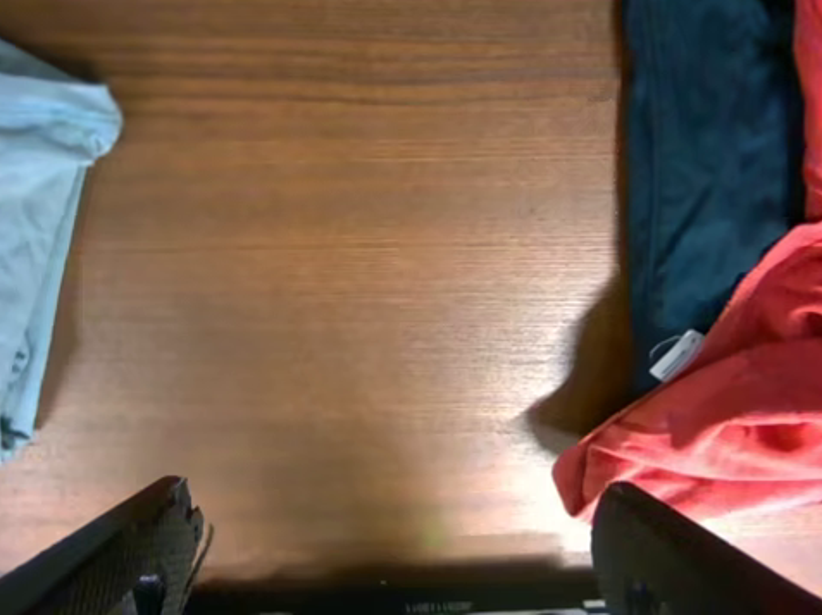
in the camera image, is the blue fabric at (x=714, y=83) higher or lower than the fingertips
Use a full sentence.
In the camera image, the blue fabric at (x=714, y=83) appears higher than the fingertips.
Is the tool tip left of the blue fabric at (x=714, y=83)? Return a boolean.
True
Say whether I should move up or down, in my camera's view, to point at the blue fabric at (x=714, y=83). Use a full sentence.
In the wrist camera frame, the gripper points at the blue fabric at (x=714, y=83) by going up.
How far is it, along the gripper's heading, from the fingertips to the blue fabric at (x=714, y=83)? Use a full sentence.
In the pointing direction, the distance still to close between the jaws and the blue fabric at (x=714, y=83) is 20.4 centimeters.
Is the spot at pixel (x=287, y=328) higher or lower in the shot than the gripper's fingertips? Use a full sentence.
In the shot, the spot at pixel (x=287, y=328) appears higher than the gripper's fingertips.
